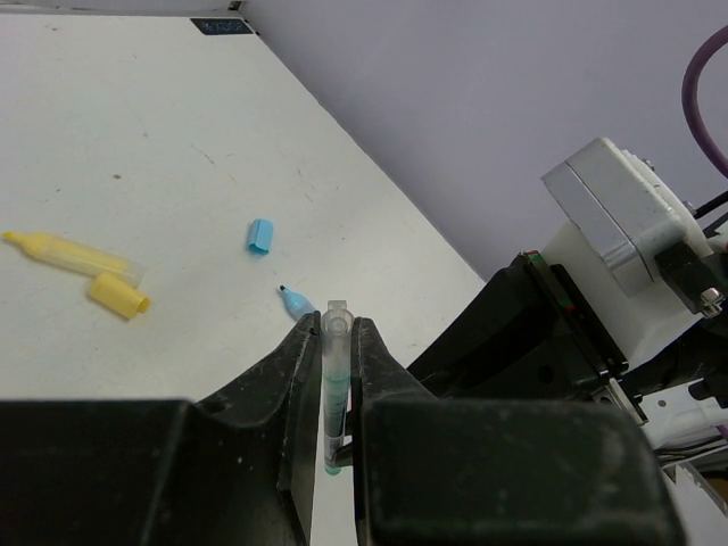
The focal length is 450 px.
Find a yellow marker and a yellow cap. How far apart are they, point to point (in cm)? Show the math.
Yellow marker: at (51, 249), depth ≈ 35.2 cm
Yellow cap: at (109, 290), depth ≈ 35.7 cm
Gap in the image plane ≈ 5.5 cm
Depth gap = 35.7 - 35.2 = 0.5 cm
Straight-line distance = √(gap in the image plane² + depth gap²) = √(5.5² + 0.5²) = 5.5 cm
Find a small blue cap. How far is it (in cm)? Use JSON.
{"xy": [262, 230], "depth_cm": 48.7}
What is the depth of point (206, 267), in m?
0.440
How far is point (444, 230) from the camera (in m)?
0.779
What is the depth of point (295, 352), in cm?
10.8
